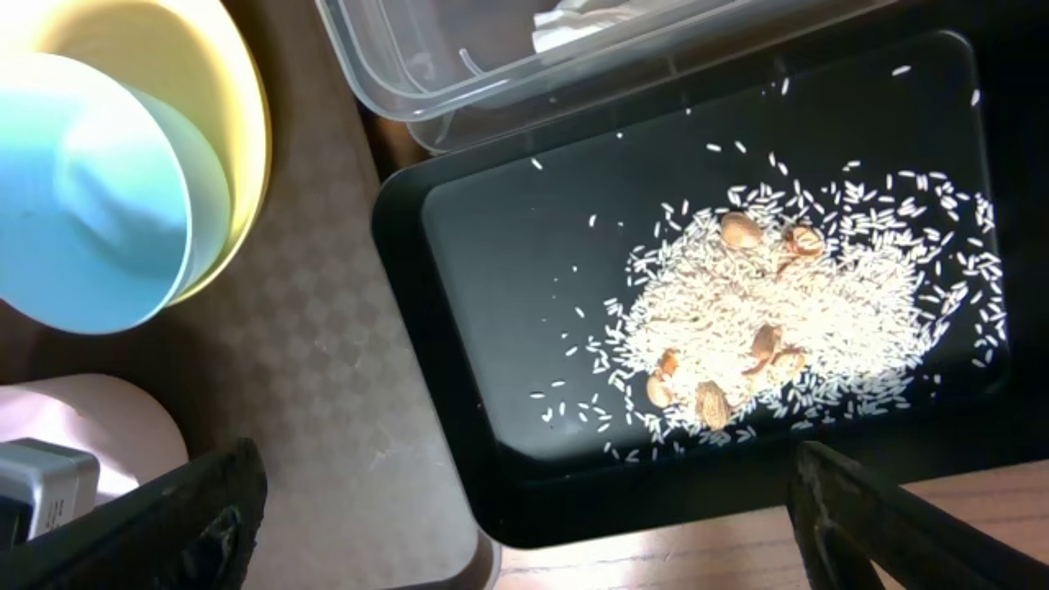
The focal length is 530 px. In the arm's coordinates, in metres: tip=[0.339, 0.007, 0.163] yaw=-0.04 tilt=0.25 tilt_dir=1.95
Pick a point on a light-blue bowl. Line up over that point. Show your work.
Light-blue bowl: at (115, 190)
Where the gripper would land: (558, 295)
Offset right in the picture ~ -0.228 m
Offset up in the picture ~ 0.050 m
Picture right, in the arm's axes = (cos(yaw), sin(yaw)) = (cos(-0.04), sin(-0.04)) = (0.999, -0.040)
Picture up, in the arm's axes = (-sin(yaw), cos(yaw)) = (0.040, 0.999)
Move = offset right * picture right + offset up * picture up = -0.228 * (0.999, -0.040) + 0.050 * (0.040, 0.999) = (-0.226, 0.059) m
Target = tip + move = (0.339, 0.007) + (-0.226, 0.059) = (0.113, 0.066) m
Distance to move = sqrt((-0.226)**2 + 0.059**2) = 0.234 m
Lined up before moving (within 0.02 m)? 0.234 >= 0.02, so no
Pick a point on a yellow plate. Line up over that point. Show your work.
Yellow plate: at (166, 43)
Where the gripper would land: (558, 295)
Offset right in the picture ~ -0.189 m
Offset up in the picture ~ 0.120 m
Picture right, in the arm's axes = (cos(yaw), sin(yaw)) = (cos(-0.04), sin(-0.04)) = (0.999, -0.040)
Picture up, in the arm's axes = (-sin(yaw), cos(yaw)) = (0.040, 0.999)
Move = offset right * picture right + offset up * picture up = -0.189 * (0.999, -0.040) + 0.120 * (0.040, 0.999) = (-0.184, 0.127) m
Target = tip + move = (0.339, 0.007) + (-0.184, 0.127) = (0.155, 0.134) m
Distance to move = sqrt((-0.184)**2 + 0.127**2) = 0.224 m
Lined up before moving (within 0.02 m)? 0.224 >= 0.02, so no
